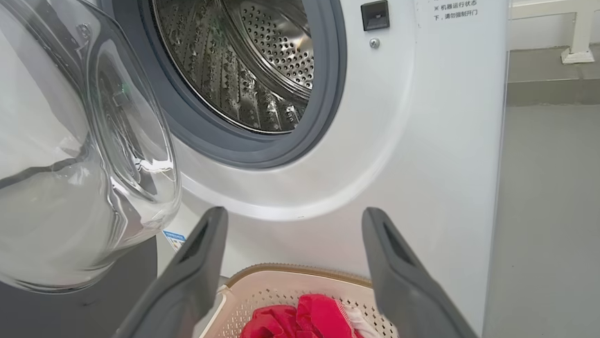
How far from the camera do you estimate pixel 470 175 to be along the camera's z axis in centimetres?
31.0

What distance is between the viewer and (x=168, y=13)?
49.8 cm

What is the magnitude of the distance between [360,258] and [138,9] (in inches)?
17.30

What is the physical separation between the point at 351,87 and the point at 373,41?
0.166 feet

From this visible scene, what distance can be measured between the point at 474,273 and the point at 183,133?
0.400 m

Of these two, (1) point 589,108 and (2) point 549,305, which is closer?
(2) point 549,305

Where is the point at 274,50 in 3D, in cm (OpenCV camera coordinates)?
(-5.0, -23.5, 66.7)

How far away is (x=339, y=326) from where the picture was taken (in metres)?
0.437

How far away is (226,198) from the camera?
20.45 inches

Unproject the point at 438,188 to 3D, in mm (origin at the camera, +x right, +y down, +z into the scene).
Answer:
(131, 18, 333)

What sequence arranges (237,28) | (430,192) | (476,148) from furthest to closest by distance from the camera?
(237,28) > (430,192) > (476,148)

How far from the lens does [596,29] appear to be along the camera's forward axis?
2.977 ft

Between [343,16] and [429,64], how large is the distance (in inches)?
3.30

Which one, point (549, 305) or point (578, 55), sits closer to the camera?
point (549, 305)

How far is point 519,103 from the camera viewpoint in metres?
0.907

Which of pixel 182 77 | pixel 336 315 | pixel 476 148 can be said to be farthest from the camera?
pixel 182 77

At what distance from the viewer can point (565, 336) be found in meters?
0.460

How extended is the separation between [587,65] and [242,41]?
2.783ft

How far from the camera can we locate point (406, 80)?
295 millimetres

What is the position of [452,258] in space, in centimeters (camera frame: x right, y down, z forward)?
(16.5, 9.7, 38.1)

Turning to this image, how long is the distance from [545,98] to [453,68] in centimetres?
79.6

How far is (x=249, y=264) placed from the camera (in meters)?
0.593

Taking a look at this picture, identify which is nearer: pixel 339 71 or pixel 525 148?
pixel 339 71
